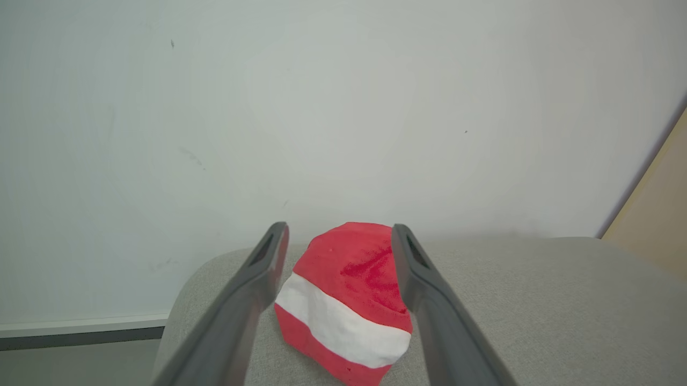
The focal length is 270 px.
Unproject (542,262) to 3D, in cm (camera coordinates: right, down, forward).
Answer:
(34.1, 8.5, 43.2)

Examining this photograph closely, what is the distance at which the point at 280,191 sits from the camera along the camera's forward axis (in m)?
0.503

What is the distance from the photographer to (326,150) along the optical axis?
0.488 metres

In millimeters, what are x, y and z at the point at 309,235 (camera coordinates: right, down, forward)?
(-69, 48, 572)

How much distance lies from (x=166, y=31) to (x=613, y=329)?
0.698 meters

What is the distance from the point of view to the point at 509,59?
49.8 centimetres

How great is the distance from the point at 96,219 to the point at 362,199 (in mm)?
479

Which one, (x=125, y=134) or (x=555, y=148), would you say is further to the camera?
(x=555, y=148)

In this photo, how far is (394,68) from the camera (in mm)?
450

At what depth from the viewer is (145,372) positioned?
50.9 centimetres

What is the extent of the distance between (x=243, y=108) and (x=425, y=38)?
1.073 ft

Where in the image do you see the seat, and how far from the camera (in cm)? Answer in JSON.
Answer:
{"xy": [536, 301], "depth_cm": 34.2}

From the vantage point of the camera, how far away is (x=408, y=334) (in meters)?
0.217

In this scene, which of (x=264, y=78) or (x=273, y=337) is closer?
(x=273, y=337)

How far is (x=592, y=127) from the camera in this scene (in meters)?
0.660

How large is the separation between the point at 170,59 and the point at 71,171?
23.3cm

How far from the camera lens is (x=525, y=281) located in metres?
0.378

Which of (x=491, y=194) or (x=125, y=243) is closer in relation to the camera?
(x=125, y=243)
